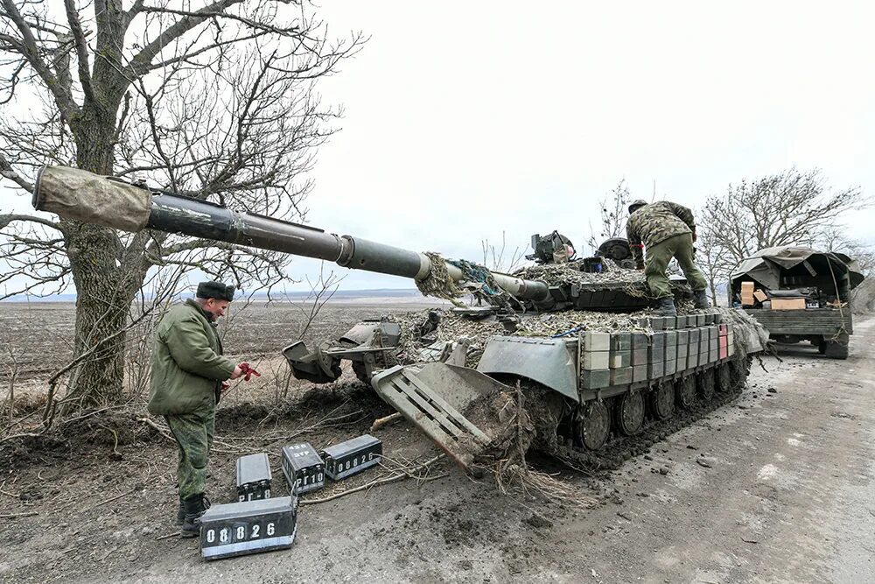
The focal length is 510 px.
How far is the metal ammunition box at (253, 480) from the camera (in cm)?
387.7
